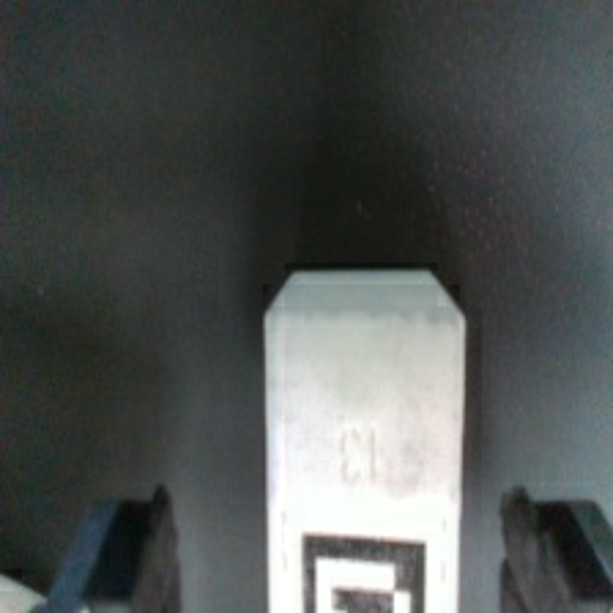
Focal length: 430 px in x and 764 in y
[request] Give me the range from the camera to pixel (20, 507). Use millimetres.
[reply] 110
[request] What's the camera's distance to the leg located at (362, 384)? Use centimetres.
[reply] 7
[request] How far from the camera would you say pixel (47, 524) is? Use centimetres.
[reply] 11
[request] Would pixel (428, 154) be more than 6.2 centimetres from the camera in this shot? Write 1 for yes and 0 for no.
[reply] 1
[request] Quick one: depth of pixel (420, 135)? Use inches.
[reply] 4
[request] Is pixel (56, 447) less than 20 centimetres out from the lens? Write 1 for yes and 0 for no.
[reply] 1
